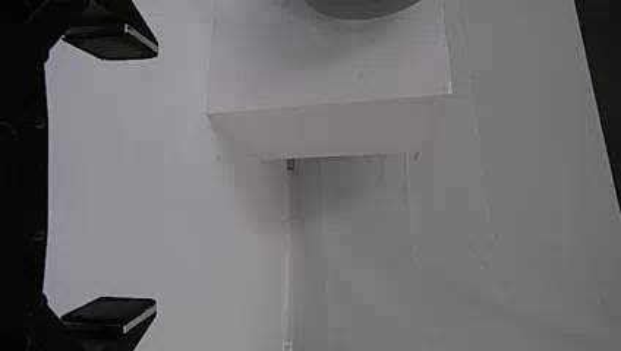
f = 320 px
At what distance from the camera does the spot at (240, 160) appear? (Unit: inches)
roughly 26.5 in
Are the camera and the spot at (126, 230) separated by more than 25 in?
no
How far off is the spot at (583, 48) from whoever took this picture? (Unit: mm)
roughly 1015 mm
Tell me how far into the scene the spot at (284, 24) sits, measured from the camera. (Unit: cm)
roughly 54.2 cm
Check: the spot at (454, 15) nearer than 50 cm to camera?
no
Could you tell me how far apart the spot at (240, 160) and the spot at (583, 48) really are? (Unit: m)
roughly 1.153 m
